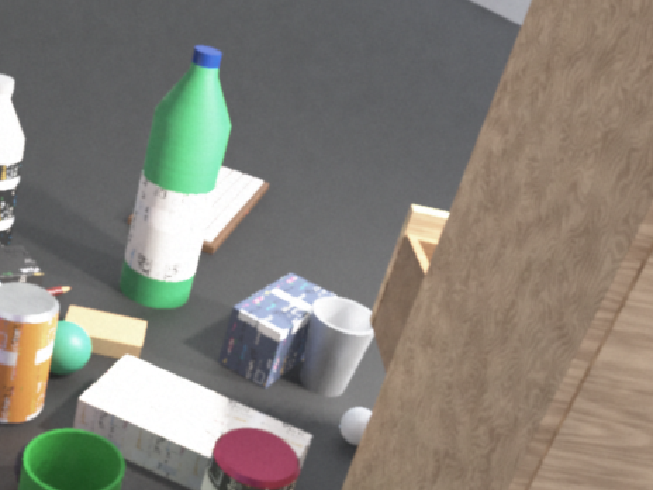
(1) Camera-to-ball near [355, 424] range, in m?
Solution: 0.942 m
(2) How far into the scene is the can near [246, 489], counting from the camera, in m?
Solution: 0.696 m
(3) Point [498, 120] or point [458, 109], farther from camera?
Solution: point [458, 109]
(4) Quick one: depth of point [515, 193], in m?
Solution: 0.544 m
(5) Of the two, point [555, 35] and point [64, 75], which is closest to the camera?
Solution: point [555, 35]
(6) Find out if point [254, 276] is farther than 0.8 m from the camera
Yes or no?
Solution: yes
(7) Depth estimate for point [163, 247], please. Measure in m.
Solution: 1.059 m
